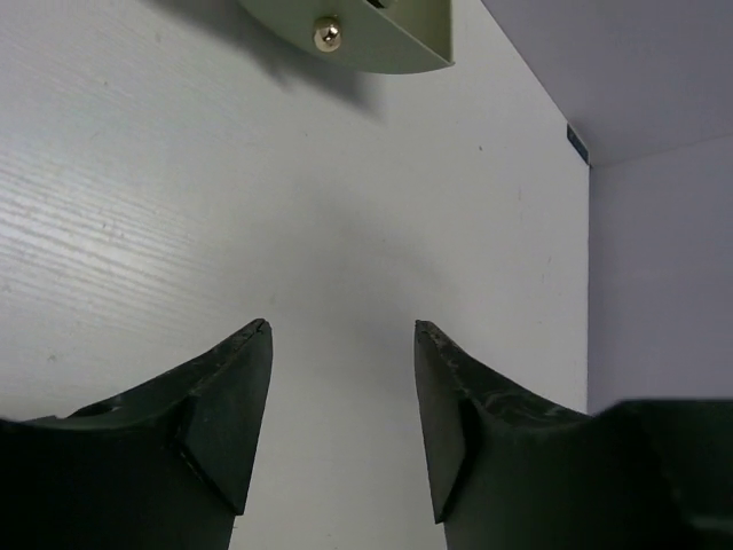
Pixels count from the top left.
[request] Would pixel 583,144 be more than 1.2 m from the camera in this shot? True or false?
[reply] false
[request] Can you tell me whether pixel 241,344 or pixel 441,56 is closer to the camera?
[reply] pixel 241,344
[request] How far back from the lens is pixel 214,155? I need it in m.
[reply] 0.311 m
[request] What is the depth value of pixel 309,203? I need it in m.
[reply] 0.369 m
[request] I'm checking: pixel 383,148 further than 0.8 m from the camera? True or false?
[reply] false
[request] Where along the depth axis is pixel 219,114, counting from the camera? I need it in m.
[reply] 0.317 m
